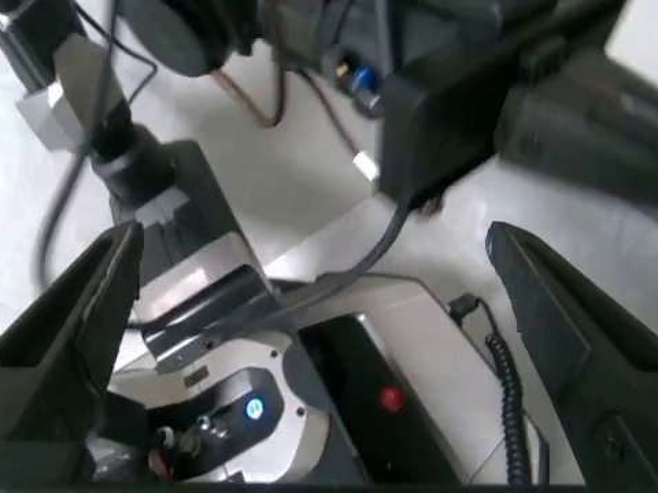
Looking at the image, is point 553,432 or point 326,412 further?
point 553,432

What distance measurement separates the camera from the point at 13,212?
21.75 inches

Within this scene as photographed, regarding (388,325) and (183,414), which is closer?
(183,414)

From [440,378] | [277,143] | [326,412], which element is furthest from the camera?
[277,143]

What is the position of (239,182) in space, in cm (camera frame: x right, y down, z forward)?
(-16.7, -11.9, 83.6)

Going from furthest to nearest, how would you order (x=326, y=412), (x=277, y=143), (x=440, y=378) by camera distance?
(x=277, y=143) > (x=440, y=378) > (x=326, y=412)

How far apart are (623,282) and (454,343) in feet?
1.14

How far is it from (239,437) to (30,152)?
42.0cm

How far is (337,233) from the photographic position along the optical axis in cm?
101.9

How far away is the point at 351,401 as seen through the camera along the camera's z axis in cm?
61.9

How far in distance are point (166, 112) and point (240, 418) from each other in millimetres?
480

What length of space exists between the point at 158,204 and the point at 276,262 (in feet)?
1.72

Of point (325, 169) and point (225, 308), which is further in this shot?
point (325, 169)

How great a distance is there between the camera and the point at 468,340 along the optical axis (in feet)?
1.98

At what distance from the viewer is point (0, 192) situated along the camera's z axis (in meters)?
0.53

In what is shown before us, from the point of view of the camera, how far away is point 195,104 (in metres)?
0.69

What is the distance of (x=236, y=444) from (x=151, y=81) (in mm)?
512

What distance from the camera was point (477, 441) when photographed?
0.55 meters

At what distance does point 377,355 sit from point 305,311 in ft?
0.40

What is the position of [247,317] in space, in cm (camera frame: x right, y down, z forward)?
(-8.3, 7.3, 46.0)

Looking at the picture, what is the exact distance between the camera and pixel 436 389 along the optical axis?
0.59m

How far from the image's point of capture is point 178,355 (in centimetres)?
46.0

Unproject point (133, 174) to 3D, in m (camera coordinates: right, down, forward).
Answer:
(-0.230, -0.085, 0.516)
